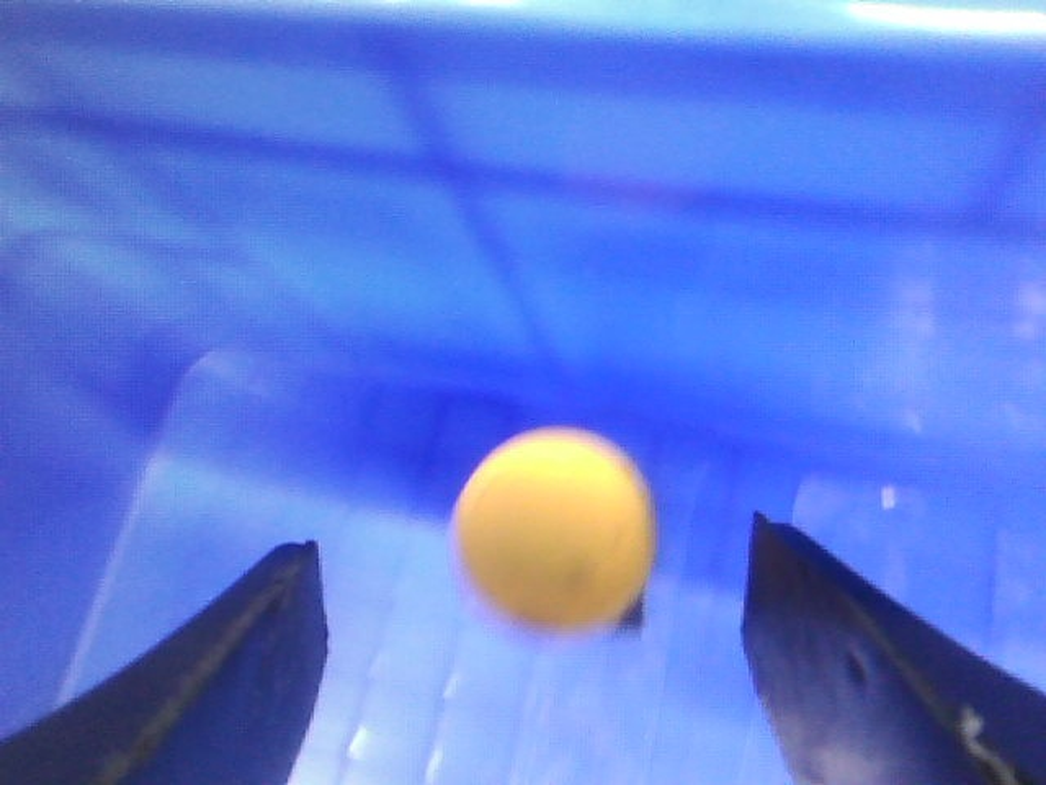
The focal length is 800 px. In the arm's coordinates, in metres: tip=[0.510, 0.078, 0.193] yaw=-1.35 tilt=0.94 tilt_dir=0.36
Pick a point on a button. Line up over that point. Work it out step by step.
Button: at (556, 527)
Going straight down, the gripper lands at: (556, 629)
Error right in the picture ~ 0.002 m
Error up in the picture ~ 0.016 m
Picture right, in the arm's axes = (cos(yaw), sin(yaw)) = (cos(-1.35), sin(-1.35)) = (0.219, -0.976)
Picture up, in the arm's axes = (-sin(yaw), cos(yaw)) = (0.976, 0.219)
Move = error right * picture right + error up * picture up = 0.002 * (0.219, -0.976) + 0.016 * (0.976, 0.219) = (0.016, 0.002) m
Target = tip + move = (0.510, 0.078) + (0.016, 0.002) = (0.526, 0.080) m
Length of the move = sqrt(0.016**2 + 0.002**2) = 0.016 m
Lined up before the move (within 0.02 m)? 0.016 < 0.02, so yes
